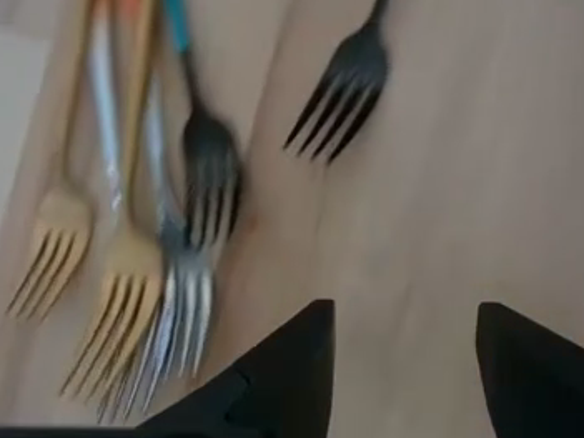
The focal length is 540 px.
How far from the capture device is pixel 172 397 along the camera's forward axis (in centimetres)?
20.0

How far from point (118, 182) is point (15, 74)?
65 millimetres

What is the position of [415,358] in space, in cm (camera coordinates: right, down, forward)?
(4.2, 4.8, 17.8)

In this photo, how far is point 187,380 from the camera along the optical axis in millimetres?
199

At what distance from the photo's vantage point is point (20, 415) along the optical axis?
0.215 metres

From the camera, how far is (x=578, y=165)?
17.1 cm

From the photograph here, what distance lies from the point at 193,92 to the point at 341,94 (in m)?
0.056

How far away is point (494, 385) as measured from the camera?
9.1 cm

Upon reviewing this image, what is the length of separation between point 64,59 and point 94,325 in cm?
10.6

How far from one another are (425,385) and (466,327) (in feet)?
0.080

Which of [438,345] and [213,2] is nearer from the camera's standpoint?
[438,345]

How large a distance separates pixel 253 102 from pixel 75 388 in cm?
12.5

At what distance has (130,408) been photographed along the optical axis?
0.203 m

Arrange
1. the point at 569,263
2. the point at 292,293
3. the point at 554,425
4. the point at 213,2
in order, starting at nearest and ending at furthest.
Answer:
the point at 554,425, the point at 569,263, the point at 292,293, the point at 213,2

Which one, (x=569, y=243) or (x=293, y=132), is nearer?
(x=569, y=243)

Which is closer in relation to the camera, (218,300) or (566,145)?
(566,145)

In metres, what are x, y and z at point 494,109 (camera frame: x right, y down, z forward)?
(0.070, -0.038, 0.181)

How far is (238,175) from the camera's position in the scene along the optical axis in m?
0.202

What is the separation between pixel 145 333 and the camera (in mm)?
203

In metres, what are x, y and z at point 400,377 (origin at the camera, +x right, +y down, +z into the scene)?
(0.037, 0.054, 0.179)

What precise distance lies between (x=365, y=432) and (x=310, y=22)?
0.486 ft

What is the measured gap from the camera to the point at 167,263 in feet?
0.664

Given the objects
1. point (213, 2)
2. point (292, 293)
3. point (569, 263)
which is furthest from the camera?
point (213, 2)
